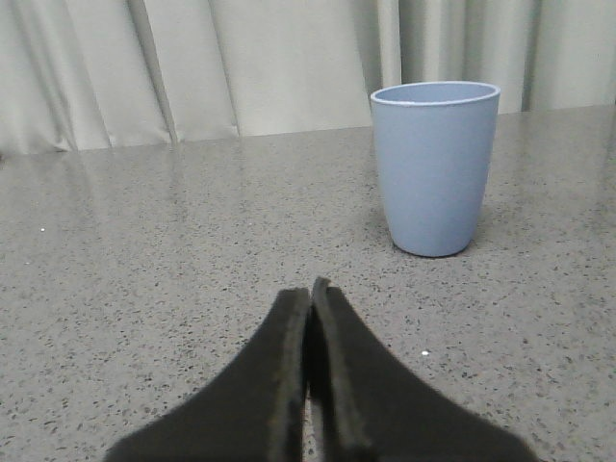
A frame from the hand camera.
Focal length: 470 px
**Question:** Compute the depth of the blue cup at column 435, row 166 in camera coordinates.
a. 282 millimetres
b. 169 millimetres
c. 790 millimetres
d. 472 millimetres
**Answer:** a. 282 millimetres

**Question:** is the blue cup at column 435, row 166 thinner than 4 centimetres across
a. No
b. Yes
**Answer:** a. No

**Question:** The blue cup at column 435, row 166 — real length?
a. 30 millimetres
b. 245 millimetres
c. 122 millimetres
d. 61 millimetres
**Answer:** c. 122 millimetres

